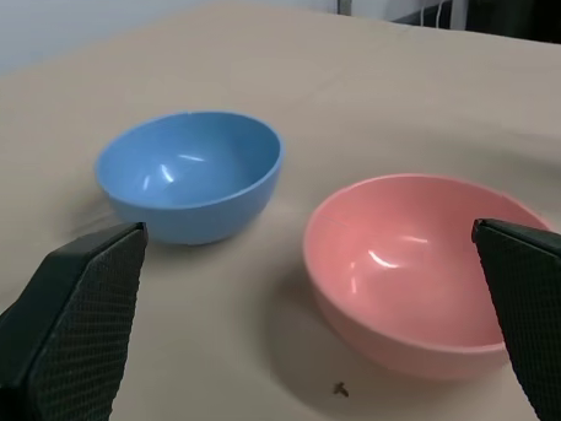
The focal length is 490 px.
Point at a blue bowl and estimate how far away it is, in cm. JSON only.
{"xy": [194, 174], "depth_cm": 39.7}
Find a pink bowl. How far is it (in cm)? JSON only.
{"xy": [390, 251], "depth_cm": 30.7}
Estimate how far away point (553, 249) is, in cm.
7.6
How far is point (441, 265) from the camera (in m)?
0.30
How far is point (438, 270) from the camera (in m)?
0.29
